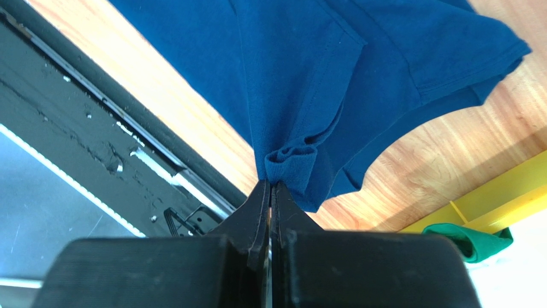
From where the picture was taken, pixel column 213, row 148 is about 31.0cm away.
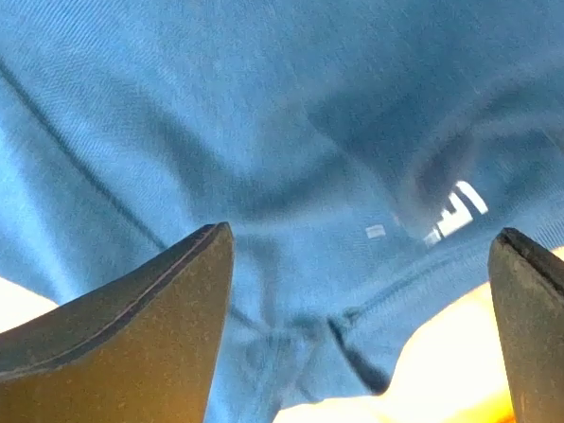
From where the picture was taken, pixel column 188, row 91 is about 15.5cm away.
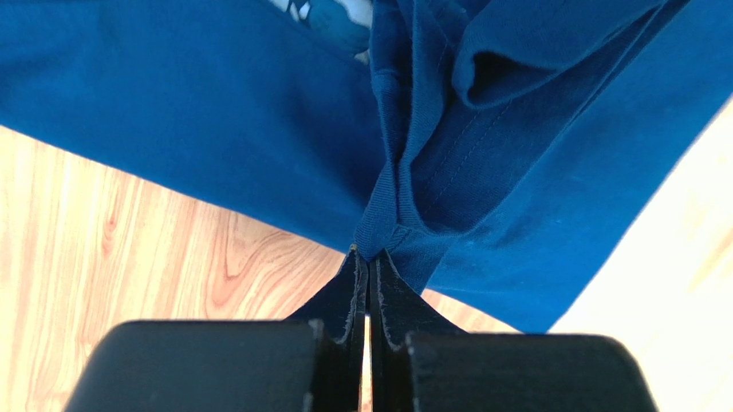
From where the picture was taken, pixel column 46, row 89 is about 17.3cm away.
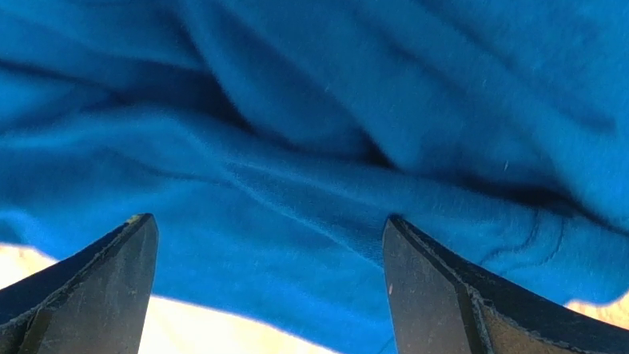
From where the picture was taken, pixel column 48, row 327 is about 7.5cm away.
